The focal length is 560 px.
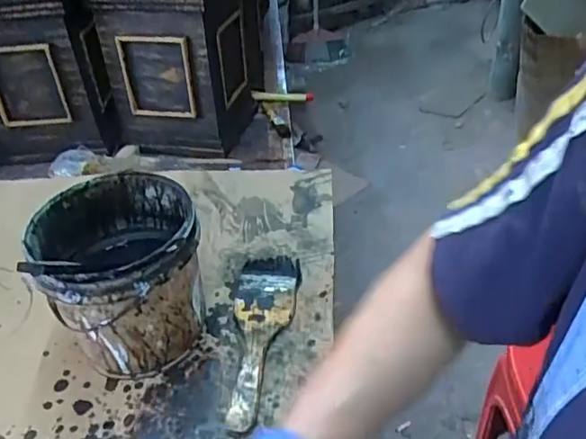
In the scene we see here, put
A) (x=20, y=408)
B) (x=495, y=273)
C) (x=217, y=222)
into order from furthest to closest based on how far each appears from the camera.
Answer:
(x=217, y=222), (x=20, y=408), (x=495, y=273)

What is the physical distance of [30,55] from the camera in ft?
3.024

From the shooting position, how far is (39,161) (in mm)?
1038

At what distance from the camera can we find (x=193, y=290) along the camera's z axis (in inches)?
25.52

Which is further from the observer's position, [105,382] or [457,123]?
[457,123]

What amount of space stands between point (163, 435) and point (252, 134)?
2.093 feet

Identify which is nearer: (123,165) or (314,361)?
(314,361)

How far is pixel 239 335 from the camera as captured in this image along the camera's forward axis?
0.669m

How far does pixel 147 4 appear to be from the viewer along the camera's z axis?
86.9 centimetres

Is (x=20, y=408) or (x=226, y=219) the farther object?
(x=226, y=219)

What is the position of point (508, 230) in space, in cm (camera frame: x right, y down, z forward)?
(10.2, 0.5, 26.7)

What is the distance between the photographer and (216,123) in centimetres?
98.4

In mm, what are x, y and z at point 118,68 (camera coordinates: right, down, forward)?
(-298, -257, 958)

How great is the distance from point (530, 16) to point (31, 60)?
1.082 meters

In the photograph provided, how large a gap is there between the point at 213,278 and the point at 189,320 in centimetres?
11.5

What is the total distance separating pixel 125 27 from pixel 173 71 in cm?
10.0

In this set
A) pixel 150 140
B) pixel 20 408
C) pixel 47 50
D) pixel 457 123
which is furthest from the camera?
pixel 457 123

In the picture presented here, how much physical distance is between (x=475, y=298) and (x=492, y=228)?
0.040m

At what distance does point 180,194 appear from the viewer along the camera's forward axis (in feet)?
2.137

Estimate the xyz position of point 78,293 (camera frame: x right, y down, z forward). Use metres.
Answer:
(-0.209, 0.072, 0.546)

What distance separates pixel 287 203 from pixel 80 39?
18.17 inches

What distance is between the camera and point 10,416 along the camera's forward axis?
60.8 centimetres

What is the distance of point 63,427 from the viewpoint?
0.594m
